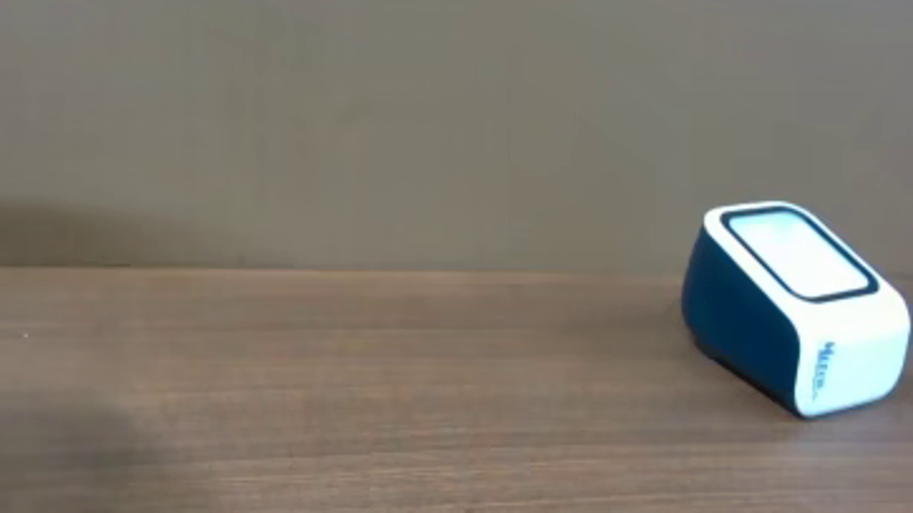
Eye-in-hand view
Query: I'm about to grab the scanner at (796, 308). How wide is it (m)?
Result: 0.143 metres.
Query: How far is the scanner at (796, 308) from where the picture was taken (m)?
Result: 0.450 metres.
